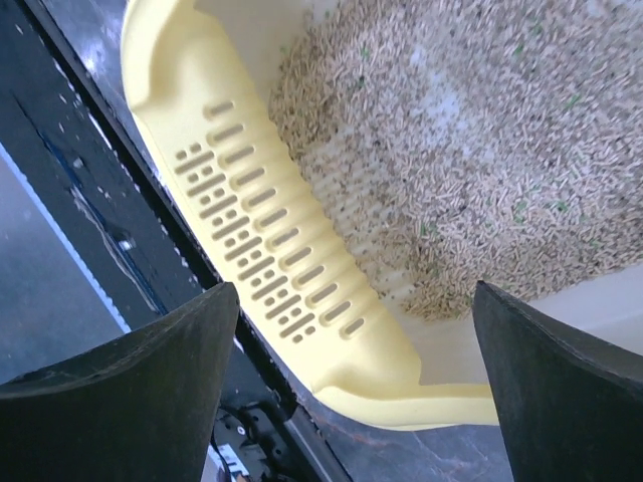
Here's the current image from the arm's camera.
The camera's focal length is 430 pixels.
<question>Does the litter at pixel (498, 151) lie within 30cm of the gripper's fingertips in a direct line?
a: No
b: Yes</question>
<answer>b: Yes</answer>
<question>Measured against the box at pixel (152, 70), does the litter at pixel (498, 151) sit left or right in the frame?
a: right
b: left</question>
<answer>a: right</answer>
<question>Tell me whether the box at pixel (152, 70) needs to go down or up in the image to reach the litter at pixel (498, 151).
a: down
b: up</question>
<answer>a: down</answer>
<question>Moving 20cm along the pointing direction, do the gripper's fingertips overshoot the box at pixel (152, 70)?
a: Yes
b: No</question>
<answer>a: Yes</answer>
